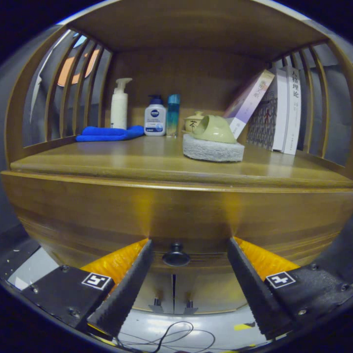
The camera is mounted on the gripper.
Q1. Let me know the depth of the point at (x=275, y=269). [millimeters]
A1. 71 mm

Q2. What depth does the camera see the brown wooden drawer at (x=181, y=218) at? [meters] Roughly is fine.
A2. 0.12 m

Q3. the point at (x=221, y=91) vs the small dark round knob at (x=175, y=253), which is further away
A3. The point at (x=221, y=91)

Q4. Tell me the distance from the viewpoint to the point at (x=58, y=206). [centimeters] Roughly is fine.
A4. 13 cm

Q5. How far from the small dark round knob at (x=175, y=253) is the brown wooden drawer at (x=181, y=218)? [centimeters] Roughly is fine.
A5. 4 cm

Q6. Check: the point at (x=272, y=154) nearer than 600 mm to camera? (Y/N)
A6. Y

